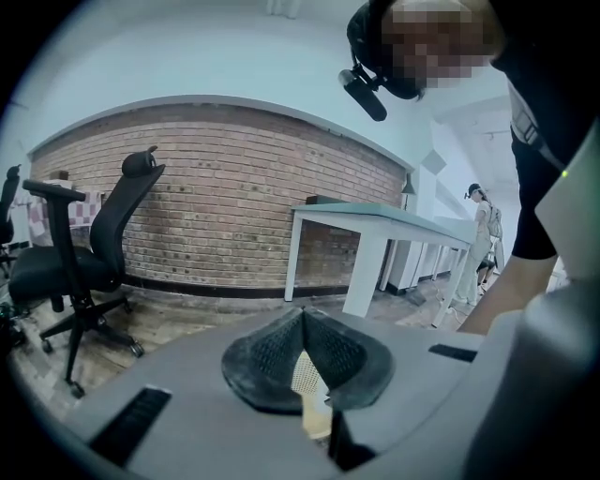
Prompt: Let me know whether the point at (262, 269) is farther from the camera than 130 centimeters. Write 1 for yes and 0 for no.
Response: 0

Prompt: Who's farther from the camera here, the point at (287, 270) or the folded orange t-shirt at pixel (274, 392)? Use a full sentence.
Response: I can't tell, because I don't see any folded orange t-shirt.

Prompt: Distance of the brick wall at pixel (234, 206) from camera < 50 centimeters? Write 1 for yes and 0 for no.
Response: 0

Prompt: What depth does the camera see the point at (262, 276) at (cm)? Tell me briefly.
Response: Roughly 106.1 centimeters.

